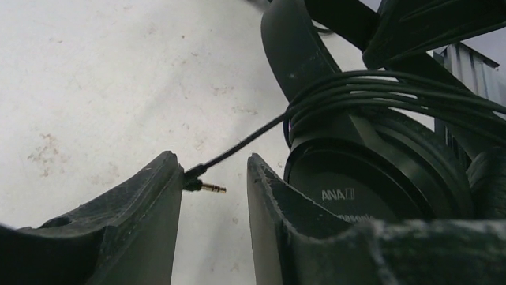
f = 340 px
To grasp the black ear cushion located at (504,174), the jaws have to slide right.
